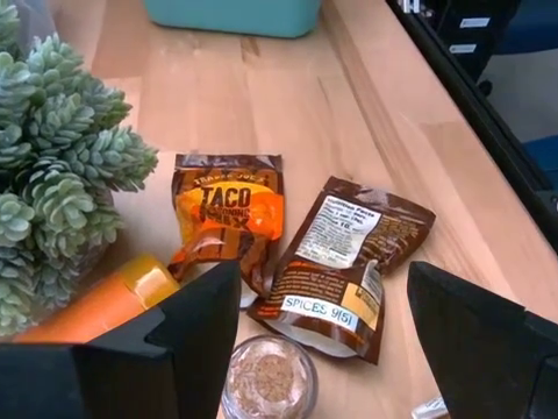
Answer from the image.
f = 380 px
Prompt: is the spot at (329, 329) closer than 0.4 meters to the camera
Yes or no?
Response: Yes

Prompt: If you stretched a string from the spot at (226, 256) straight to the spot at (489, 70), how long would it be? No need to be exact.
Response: 2.11 meters

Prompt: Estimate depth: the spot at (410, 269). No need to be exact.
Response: 0.10 meters

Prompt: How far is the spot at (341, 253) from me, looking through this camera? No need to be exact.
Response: 0.23 meters

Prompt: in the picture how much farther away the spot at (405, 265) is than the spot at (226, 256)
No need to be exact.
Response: 0.04 meters

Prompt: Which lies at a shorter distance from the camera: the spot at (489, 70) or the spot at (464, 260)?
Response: The spot at (464, 260)

